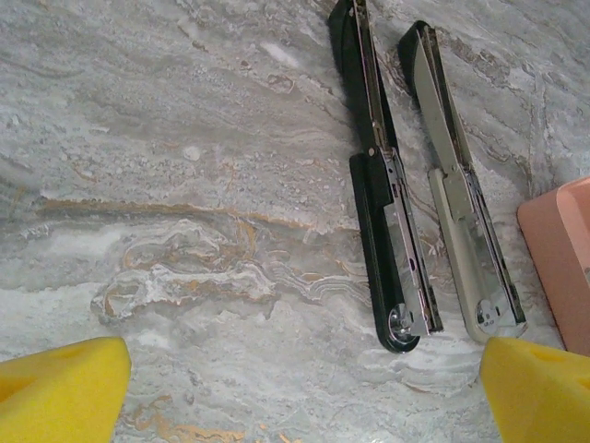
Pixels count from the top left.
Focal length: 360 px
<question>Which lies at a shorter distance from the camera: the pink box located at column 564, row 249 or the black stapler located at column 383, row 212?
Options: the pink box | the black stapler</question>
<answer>the black stapler</answer>
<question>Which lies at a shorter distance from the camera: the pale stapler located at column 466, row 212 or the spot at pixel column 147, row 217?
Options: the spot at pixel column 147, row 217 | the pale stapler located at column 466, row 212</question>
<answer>the spot at pixel column 147, row 217</answer>
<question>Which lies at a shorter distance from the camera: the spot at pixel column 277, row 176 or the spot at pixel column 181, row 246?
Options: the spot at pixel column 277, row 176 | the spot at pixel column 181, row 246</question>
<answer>the spot at pixel column 181, row 246</answer>
